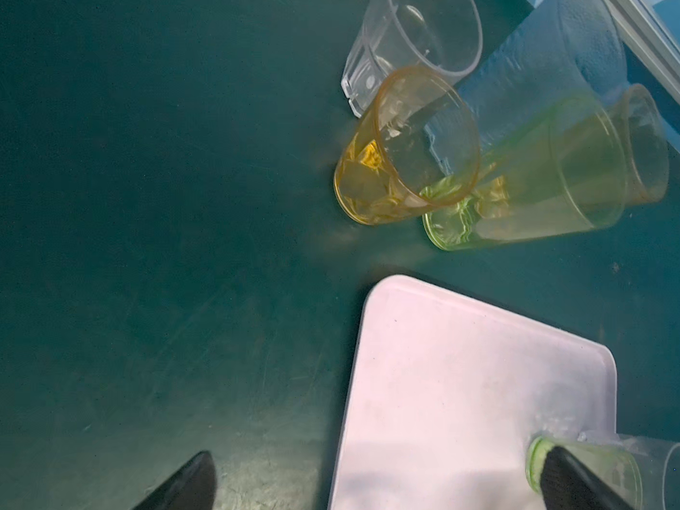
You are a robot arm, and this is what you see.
> what is distance of pixel (476,174) to the camera
about 8.2 inches
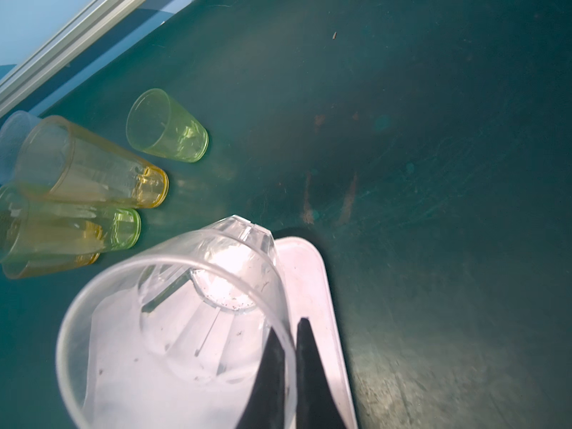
> what is distance of pixel (47,354) to the camera
about 16.2 inches
